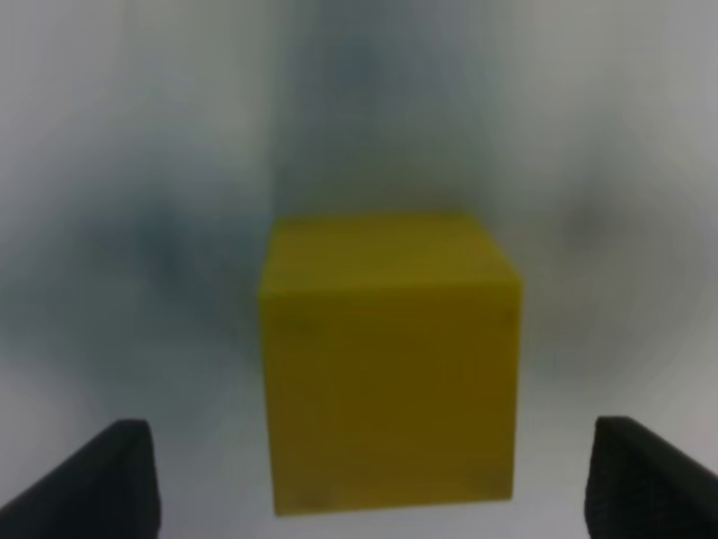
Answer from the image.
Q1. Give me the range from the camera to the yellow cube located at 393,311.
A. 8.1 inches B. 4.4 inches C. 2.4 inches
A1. B.

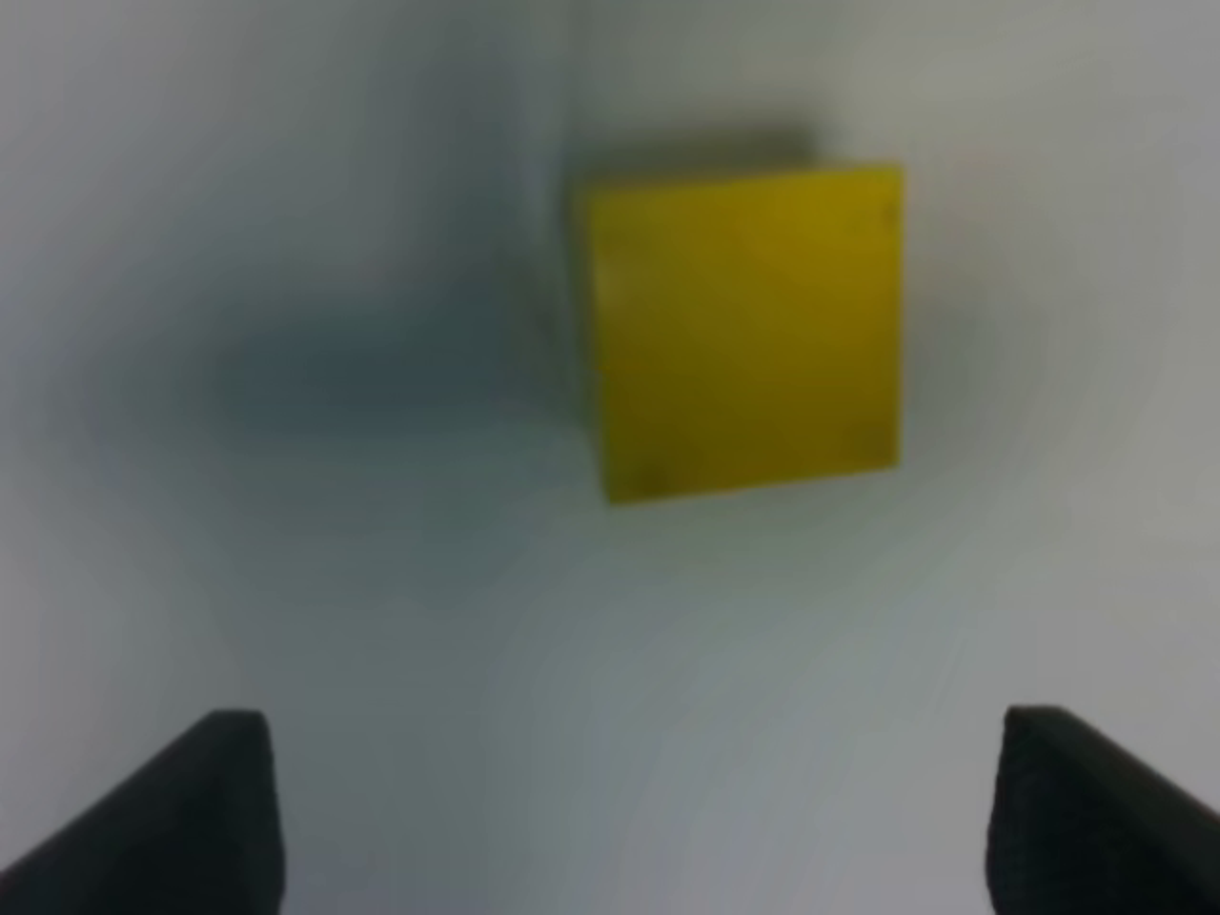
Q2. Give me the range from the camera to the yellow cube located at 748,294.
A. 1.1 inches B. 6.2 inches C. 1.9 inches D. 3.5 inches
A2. B.

